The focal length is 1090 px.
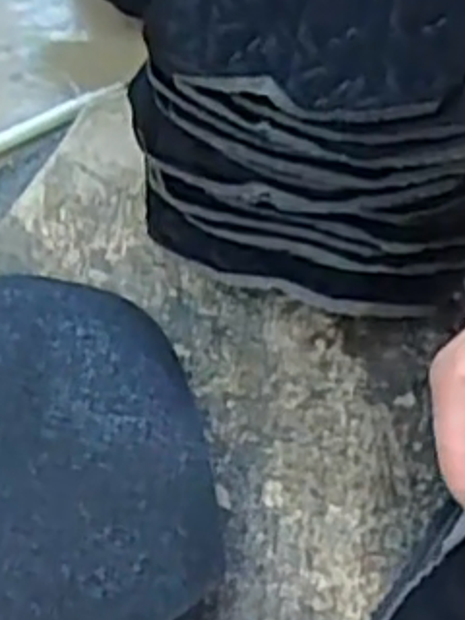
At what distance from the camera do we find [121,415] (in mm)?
274

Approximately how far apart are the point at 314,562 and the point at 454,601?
0.120 ft

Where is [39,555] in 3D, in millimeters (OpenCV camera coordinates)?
(-45, 58, 250)

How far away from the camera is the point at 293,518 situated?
0.901 feet

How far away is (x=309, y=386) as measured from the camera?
0.298 m

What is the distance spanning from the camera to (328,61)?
0.291 metres

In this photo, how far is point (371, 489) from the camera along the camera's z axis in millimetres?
282

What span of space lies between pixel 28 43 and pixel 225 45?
0.127 meters

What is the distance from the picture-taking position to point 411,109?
27.8 centimetres

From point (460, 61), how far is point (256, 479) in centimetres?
12.3

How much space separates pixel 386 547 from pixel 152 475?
6.1 cm

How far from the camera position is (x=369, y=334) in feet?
1.013

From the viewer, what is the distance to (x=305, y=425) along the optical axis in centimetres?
29.1

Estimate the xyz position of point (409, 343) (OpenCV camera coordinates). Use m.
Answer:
(0.049, 0.010, 0.309)

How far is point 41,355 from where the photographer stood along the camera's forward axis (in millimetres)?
282

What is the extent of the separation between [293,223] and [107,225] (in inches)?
2.24

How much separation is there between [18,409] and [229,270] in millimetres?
75

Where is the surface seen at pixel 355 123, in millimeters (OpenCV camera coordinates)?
(30, -46, 277)
